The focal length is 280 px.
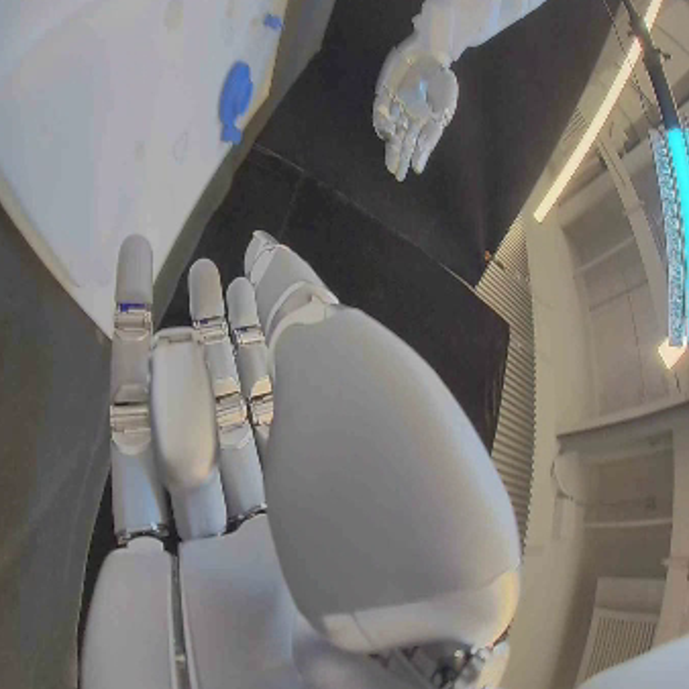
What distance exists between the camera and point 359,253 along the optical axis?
3.223ft

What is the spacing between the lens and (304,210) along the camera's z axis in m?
0.90

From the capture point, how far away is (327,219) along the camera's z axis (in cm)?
94.0

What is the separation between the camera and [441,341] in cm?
110.3
